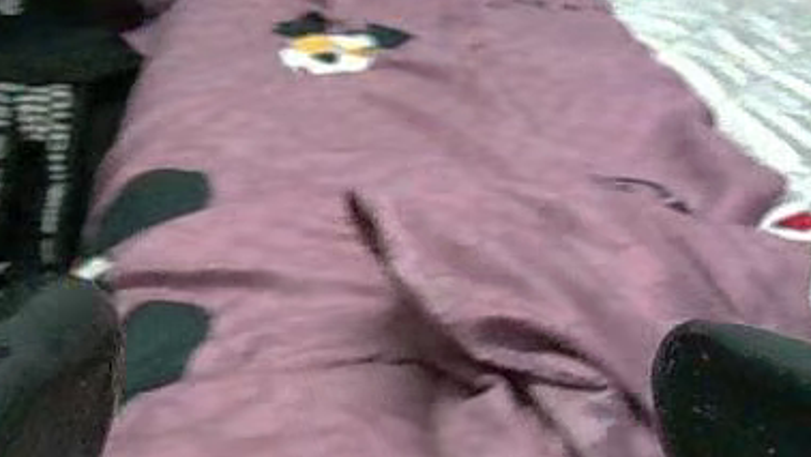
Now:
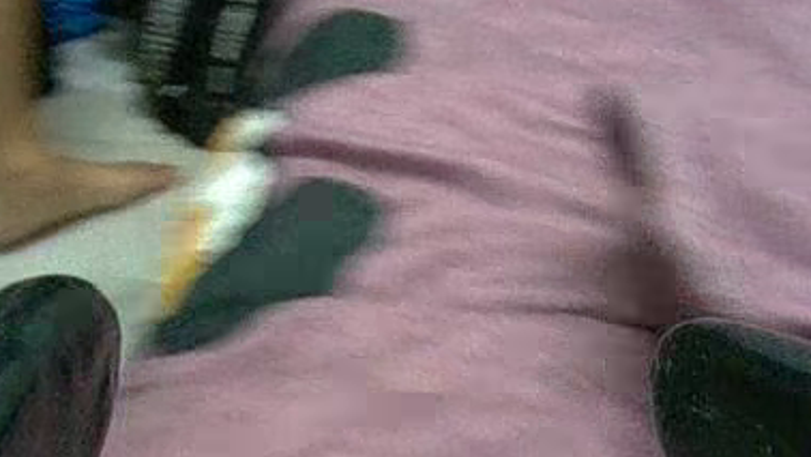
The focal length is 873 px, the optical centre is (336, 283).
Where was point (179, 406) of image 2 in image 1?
out of view
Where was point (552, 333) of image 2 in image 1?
[345, 379]
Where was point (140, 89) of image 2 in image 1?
out of view
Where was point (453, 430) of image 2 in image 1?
[280, 456]
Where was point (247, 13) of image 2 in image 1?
[59, 189]
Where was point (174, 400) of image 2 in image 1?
out of view
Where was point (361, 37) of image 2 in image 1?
[169, 189]
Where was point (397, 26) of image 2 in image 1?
[198, 177]
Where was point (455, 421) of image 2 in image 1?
[281, 450]
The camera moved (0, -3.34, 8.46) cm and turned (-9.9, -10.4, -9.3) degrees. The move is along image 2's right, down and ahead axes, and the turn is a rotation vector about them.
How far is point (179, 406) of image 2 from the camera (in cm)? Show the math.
In image 1: out of view, so can't triangulate
Estimated depth ~ 28.0 cm
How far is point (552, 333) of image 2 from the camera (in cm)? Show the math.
In image 1: (345, 379)
Lens distortion: small
Without the rotation = (345, 379) rotated by (9.9, 10.4, 9.3) degrees = (501, 242)
Disparity in y = 242 - 333 = -91 px
Pixels from centre = 242 - 283 = -41 px
Depth = (focal length * move down - pixels from centre * move ahead) / disparity = (873 * (-3.34) - (-41) * 8.46) / (-91) = (-2915.82 - (-346.86)) / (-91) = -2568.96 / (-91) = 28.2 cm
